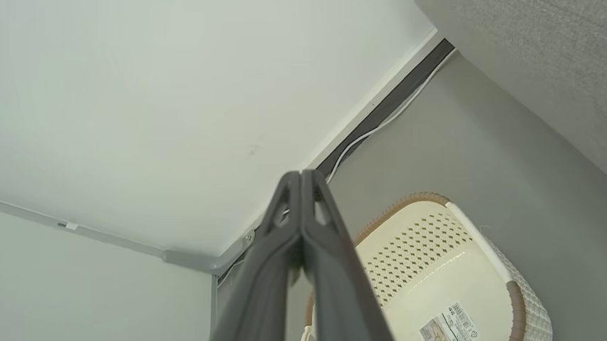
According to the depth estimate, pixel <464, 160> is 551 mm from the camera.
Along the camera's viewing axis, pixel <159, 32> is 554 mm out.
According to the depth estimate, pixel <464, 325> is 460 mm from the camera.
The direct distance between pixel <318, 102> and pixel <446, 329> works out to 431 mm.
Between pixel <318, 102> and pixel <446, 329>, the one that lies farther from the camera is pixel <318, 102>.
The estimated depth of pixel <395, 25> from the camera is 610 mm.
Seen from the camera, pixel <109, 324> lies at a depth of 699 mm.
